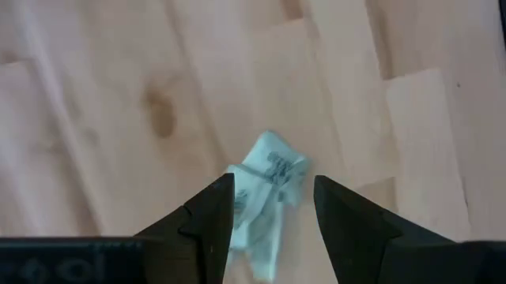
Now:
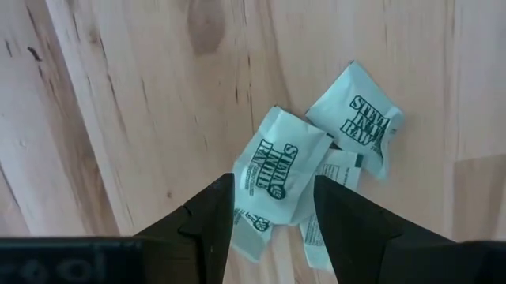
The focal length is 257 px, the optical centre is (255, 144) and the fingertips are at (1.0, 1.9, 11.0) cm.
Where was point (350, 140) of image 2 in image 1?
[271, 183]
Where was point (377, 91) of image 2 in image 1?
[286, 147]
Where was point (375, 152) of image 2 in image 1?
[291, 190]
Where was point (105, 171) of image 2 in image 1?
[101, 210]
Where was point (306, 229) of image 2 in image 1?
[254, 250]
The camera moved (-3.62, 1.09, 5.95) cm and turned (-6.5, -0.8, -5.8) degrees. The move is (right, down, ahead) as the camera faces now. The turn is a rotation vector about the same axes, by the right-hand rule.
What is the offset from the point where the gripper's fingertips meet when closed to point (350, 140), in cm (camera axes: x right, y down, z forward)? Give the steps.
Same point in image 1: (271, 183)
Lens distortion: small
With the camera's turn undone = (271, 183) rotated by (6.5, 0.8, 5.8) degrees = (272, 155)
Disparity in x = 272 - 350 = -78 px
Pixels from centre = 272 - 255 = 17 px
Depth = (focal length * move right - pixels from centre * move ahead) / disparity = (257 * (-3.62) - 17 * 5.95) / (-78) = (-930.34 - 101.15) / (-78) = -1031.49 / (-78) = 13.2 cm
Right of the camera = (x - centre x) * depth / focal length = (350 - 255) * 13.2 / 257 = 4.9 cm
Down from the camera = (y - centre y) * depth / focal length = (140 - 144) * 13.2 / 257 = -0.2 cm
From the fingertips = (right, down, depth) - fingertips = (4.9, -0.2, 13.2) - (1.0, 1.9, 11.0) = (3.9, -2.1, 2.2) cm
If I closed now, would that point be between the fingertips? no
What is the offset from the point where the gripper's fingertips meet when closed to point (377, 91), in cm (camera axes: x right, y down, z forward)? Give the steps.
Same point in image 1: (286, 147)
Lens distortion: small
With the camera's turn undone = (286, 147) rotated by (6.5, 0.8, 5.8) degrees = (291, 121)
Disparity in x = 291 - 377 = -86 px
Pixels from centre = 291 - 255 = 36 px
Depth = (focal length * move right - pixels from centre * move ahead) / disparity = (257 * (-3.62) - 36 * 5.95) / (-86) = (-930.34 - 214.2) / (-86) = -1144.54 / (-86) = 13.3 cm
Right of the camera = (x - centre x) * depth / focal length = (377 - 255) * 13.3 / 257 = 6.3 cm
Down from the camera = (y - centre y) * depth / focal length = (91 - 144) * 13.3 / 257 = -2.7 cm
From the fingertips = (right, down, depth) - fingertips = (6.3, -2.7, 13.3) - (1.0, 1.9, 11.0) = (5.3, -4.6, 2.3) cm
If I closed now, would that point be between the fingertips? no
